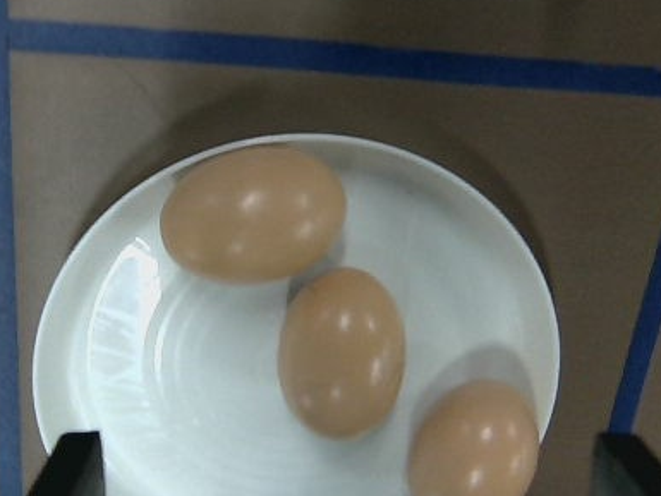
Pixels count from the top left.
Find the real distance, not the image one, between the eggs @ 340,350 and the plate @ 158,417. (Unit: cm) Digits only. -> 8.2
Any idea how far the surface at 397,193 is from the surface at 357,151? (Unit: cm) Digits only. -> 2.3
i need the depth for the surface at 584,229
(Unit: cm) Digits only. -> 29.1
